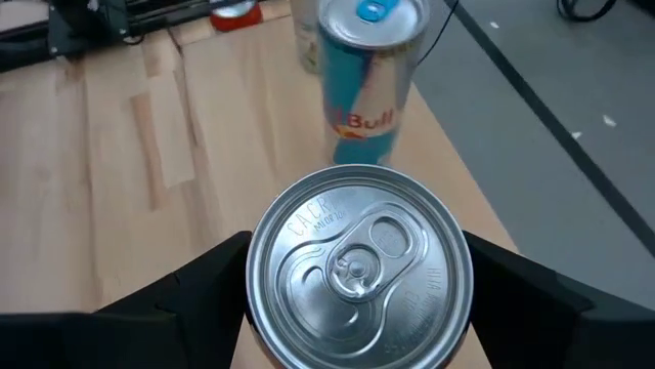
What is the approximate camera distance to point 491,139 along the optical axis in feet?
4.828

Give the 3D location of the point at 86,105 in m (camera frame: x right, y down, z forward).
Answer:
(-0.363, -0.125, 0.501)

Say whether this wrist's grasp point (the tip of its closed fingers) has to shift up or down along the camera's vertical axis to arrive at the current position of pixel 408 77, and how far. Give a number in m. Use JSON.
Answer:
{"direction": "up", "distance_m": 0.077}

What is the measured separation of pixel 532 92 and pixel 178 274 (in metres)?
1.875

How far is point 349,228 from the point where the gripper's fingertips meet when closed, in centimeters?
2.6

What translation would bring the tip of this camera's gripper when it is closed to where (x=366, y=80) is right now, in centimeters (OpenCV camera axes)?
(1.0, -7.1, 5.3)

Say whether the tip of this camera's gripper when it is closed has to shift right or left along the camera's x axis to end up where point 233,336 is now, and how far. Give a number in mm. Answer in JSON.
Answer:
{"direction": "left", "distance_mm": 34}

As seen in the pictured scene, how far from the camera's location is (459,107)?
5.102 ft

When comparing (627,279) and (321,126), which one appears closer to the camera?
(321,126)

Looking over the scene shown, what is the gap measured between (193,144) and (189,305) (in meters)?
0.437

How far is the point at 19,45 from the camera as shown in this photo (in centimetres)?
53.3

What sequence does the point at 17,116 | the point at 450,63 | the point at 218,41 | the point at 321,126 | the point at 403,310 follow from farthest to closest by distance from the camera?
the point at 450,63
the point at 17,116
the point at 218,41
the point at 321,126
the point at 403,310

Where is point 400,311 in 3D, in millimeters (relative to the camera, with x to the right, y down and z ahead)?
(17, 28, 76)

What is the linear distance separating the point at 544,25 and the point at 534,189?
3.304 ft

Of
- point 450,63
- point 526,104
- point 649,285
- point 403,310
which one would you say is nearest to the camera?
point 403,310

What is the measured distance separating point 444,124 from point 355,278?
1.563 m

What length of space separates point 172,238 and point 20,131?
308 millimetres

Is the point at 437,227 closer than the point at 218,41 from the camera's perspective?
Yes

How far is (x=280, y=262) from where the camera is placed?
82 millimetres

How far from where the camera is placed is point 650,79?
1.579 m

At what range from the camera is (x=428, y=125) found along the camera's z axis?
0.287m

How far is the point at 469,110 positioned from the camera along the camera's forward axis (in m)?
1.544

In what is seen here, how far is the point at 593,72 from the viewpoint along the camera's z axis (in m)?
1.613

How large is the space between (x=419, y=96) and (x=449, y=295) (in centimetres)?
25.3

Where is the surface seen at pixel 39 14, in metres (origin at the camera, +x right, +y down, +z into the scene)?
(-0.509, -0.307, 0.588)

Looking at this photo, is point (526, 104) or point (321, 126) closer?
point (321, 126)

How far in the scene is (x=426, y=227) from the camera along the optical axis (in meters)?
0.084
